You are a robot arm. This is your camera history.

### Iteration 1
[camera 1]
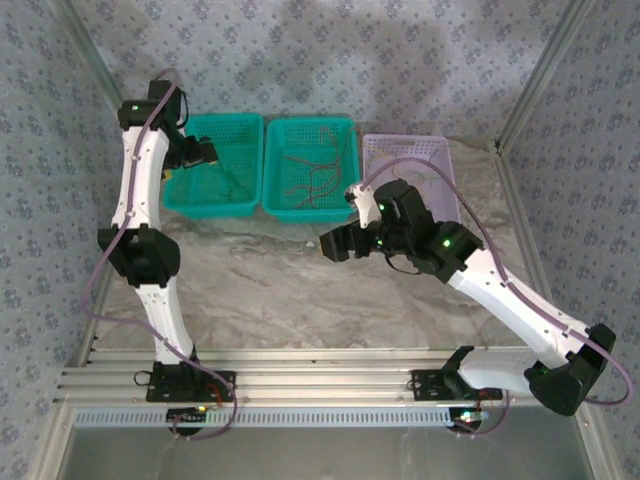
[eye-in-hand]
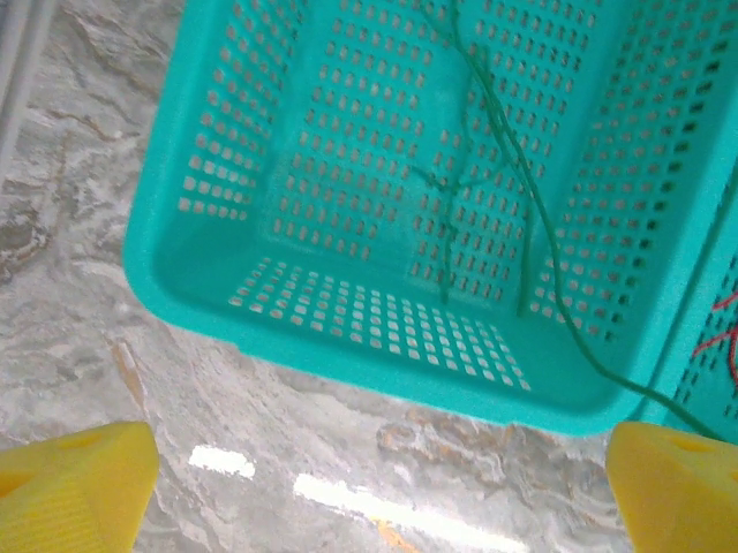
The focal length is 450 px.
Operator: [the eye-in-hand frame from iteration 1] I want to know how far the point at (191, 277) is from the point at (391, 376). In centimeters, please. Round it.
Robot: Just about 11 centimetres.
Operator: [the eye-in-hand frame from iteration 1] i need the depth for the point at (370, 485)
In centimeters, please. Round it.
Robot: Depth: 34 centimetres.

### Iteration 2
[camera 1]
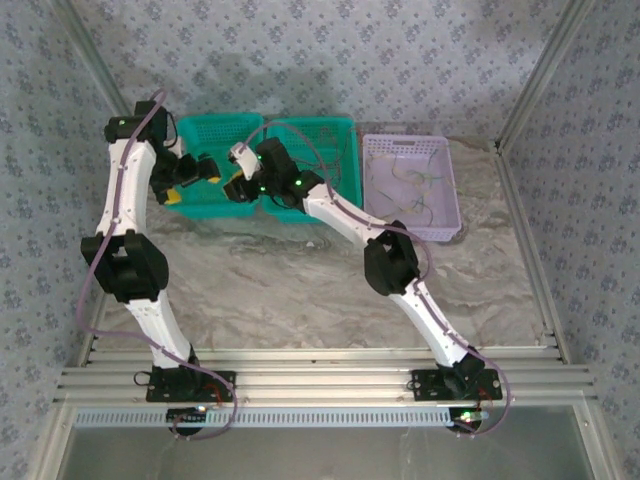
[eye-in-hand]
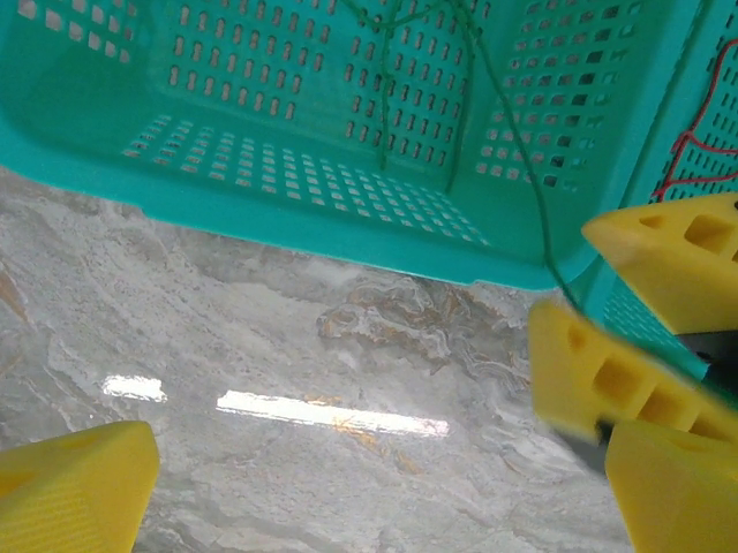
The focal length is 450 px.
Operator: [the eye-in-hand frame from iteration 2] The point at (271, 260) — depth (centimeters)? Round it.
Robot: The point at (271, 260) sits about 28 centimetres away.
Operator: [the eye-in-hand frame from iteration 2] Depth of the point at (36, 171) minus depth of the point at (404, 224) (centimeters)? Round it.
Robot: Looks like -6 centimetres.
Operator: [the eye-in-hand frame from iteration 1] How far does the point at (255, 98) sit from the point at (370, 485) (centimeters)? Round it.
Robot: Looks like 28 centimetres.
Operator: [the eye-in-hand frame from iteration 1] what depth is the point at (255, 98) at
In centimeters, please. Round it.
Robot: 25 centimetres or so.
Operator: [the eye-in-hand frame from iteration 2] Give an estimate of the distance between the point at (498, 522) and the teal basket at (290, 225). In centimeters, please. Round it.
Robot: Roughly 37 centimetres in a straight line.
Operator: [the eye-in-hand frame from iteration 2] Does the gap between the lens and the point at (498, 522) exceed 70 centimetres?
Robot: No.
